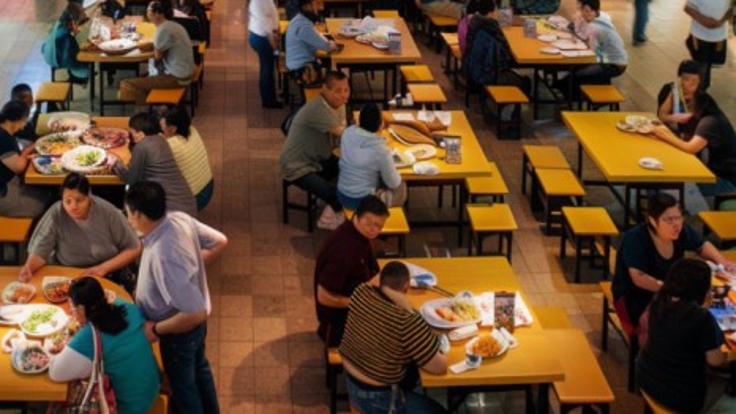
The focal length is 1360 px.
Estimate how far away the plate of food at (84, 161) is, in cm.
997.7
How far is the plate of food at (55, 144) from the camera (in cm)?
1027.3
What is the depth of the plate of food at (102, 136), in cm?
1036.7
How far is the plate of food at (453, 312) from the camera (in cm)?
751.6
